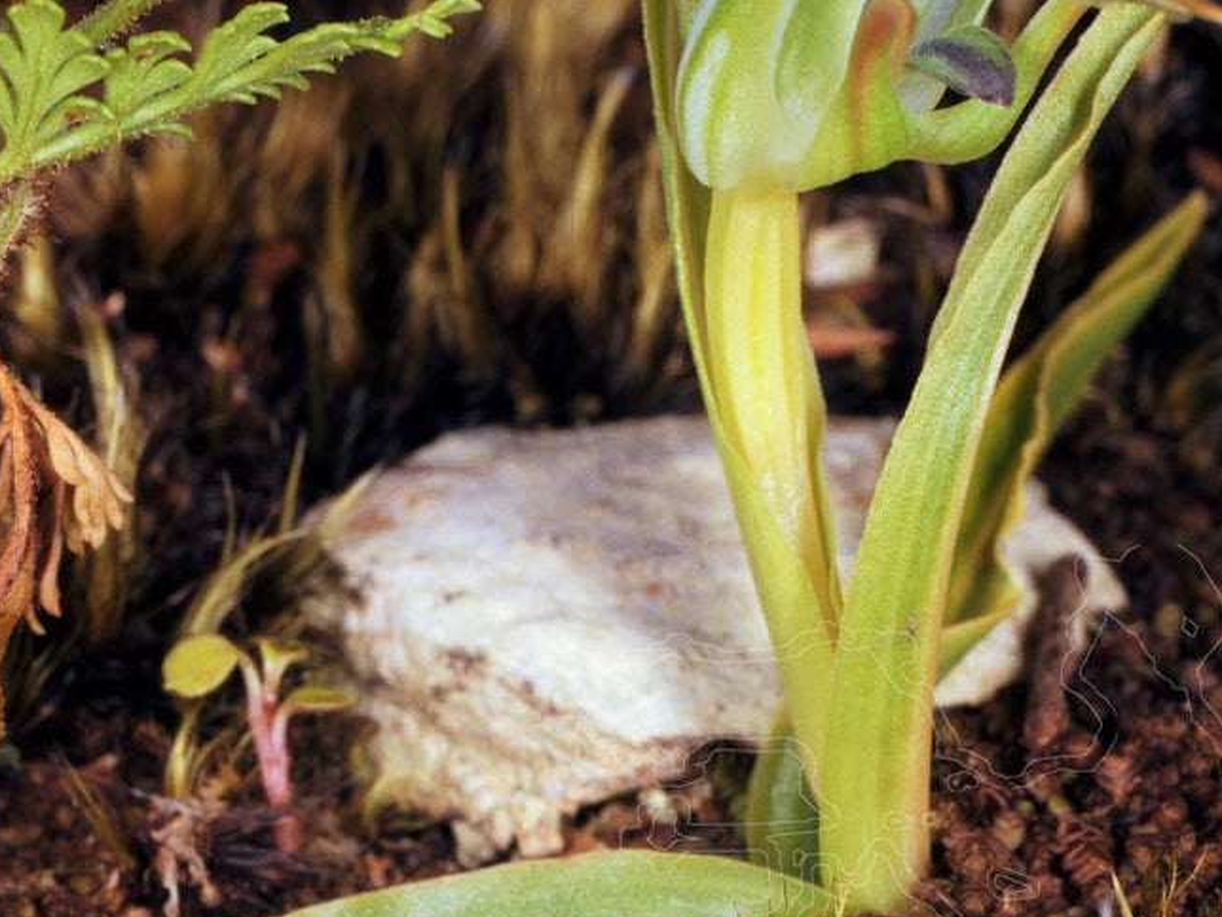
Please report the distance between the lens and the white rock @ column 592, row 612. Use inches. Approx. 6.4 inches.
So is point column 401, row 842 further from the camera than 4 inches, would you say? Yes.
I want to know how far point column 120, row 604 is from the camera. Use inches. Approx. 6.5 inches.
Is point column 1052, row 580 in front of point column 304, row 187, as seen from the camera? Yes.
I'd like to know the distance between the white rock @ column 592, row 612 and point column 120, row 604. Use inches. Approx. 1.0 inches.
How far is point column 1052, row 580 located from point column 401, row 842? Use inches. Approx. 1.5 inches.
